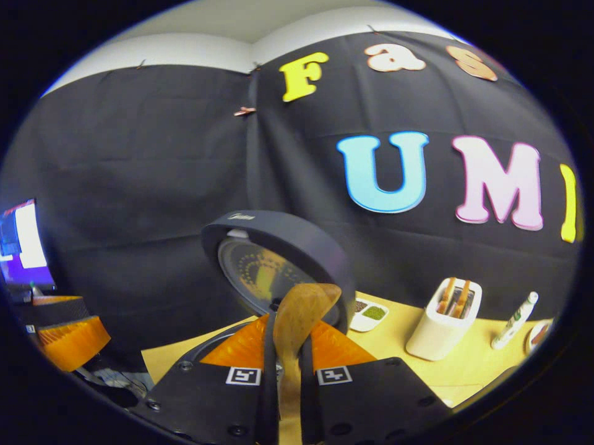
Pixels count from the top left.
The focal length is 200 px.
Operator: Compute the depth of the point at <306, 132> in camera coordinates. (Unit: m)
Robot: Close to 0.792 m.
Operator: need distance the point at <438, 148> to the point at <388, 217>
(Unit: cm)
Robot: roughly 34.1 cm
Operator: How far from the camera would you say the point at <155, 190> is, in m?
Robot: The camera is 0.822 m from the point at <155, 190>.
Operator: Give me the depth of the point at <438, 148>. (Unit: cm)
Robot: Close to 48.4 cm.
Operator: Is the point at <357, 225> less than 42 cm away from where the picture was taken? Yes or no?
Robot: No.
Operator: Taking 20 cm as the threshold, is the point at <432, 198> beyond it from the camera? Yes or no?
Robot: Yes.
